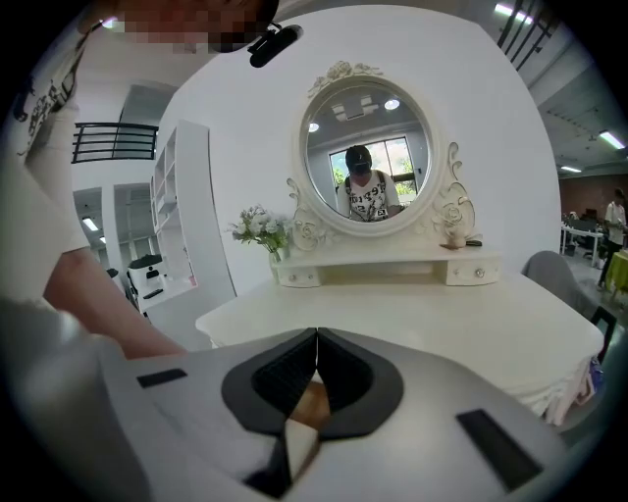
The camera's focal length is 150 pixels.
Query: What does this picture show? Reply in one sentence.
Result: A gripper is held in front of a white dressing table with an ornate mirror, in which a person wearing a dark cap is reflected.
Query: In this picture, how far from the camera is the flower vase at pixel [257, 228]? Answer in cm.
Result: 53.7 cm
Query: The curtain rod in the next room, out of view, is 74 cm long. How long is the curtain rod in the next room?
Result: 74 cm
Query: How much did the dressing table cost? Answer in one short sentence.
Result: I can't tell its price from the photo.
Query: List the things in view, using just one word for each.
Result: Gripper, mirror, table, flowers, shelves, chair, person, lights
